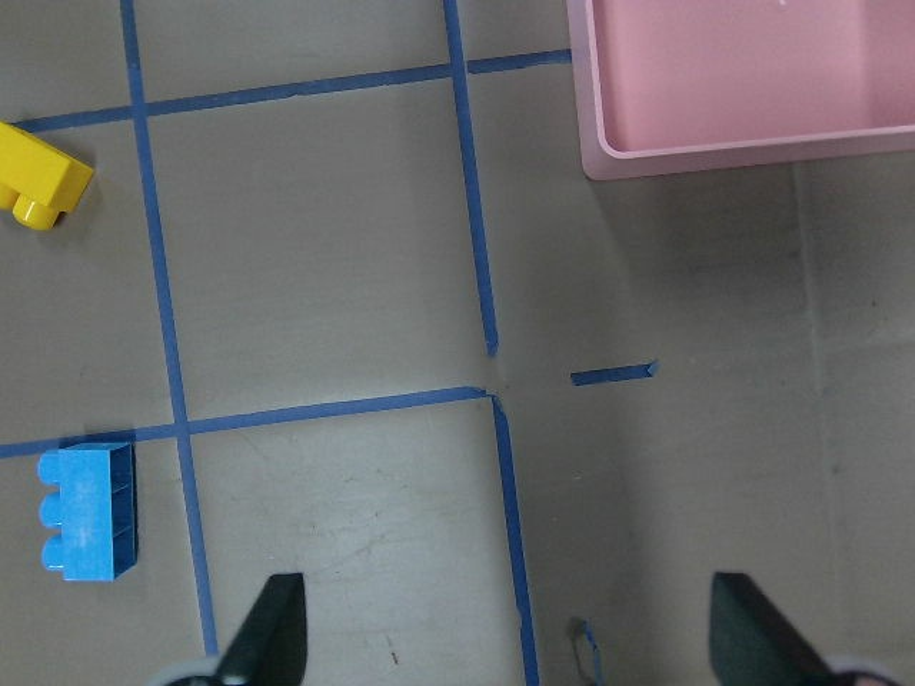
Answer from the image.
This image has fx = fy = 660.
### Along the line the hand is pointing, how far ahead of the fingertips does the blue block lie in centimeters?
roughly 30.2 centimeters

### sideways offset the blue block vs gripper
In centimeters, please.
27.7 centimeters left

